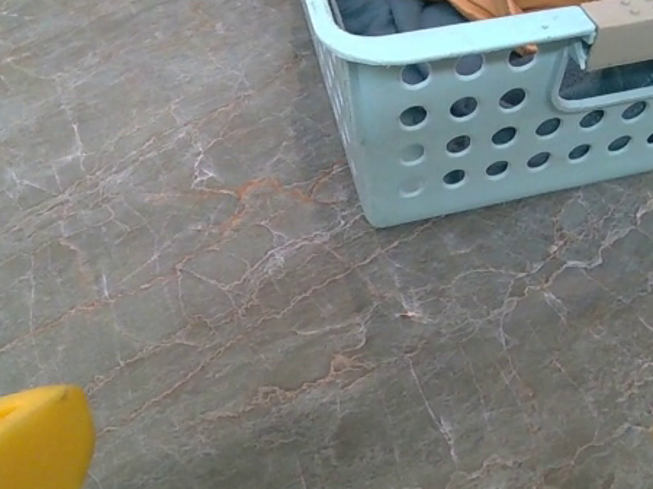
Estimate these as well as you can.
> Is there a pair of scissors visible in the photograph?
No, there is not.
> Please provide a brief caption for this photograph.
Perforated laundry-style basket on a veined surface
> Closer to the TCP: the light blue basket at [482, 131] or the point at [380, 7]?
the light blue basket
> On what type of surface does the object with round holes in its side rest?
It rests on a grey, marble-patterned surface with pale and brownish veins.
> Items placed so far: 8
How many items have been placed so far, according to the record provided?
8 items
